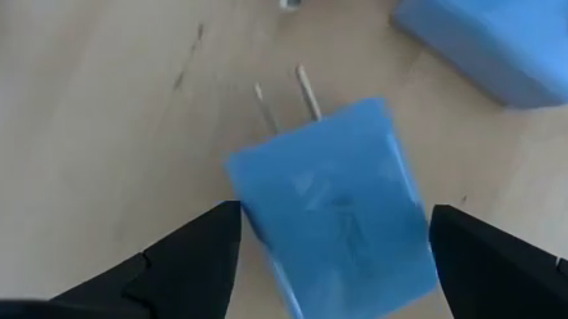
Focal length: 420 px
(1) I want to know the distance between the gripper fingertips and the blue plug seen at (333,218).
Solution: 0.3 in
